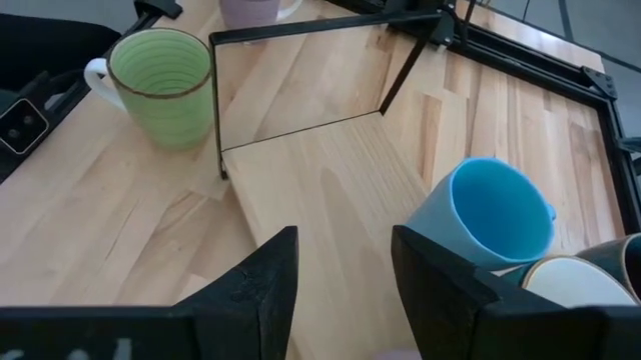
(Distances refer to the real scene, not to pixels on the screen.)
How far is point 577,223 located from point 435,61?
323 millimetres

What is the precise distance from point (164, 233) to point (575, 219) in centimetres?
52.7

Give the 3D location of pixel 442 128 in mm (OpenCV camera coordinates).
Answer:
(182, -78, 474)

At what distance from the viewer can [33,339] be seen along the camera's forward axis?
0.114 ft

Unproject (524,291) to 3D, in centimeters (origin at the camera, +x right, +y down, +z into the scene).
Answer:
(4.1, 2.2, 6.3)

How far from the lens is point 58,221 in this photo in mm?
302

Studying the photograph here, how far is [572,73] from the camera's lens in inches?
23.49

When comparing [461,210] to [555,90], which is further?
[555,90]

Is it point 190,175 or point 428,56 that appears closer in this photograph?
point 190,175

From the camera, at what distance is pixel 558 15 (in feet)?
8.437

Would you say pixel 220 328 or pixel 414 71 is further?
pixel 414 71

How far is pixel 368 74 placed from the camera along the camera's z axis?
0.493 m

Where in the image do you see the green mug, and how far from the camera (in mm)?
(161, 84), 332 mm

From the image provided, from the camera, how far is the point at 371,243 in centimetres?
31.6

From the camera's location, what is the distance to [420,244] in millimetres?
89

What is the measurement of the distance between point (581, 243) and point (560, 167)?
123 mm

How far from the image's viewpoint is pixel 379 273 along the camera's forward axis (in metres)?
0.303

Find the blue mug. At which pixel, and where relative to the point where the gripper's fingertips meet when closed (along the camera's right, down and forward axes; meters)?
(496, 214), offset (0.157, 0.012, 0.194)

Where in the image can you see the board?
(331, 201)

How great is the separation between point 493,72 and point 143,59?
548mm
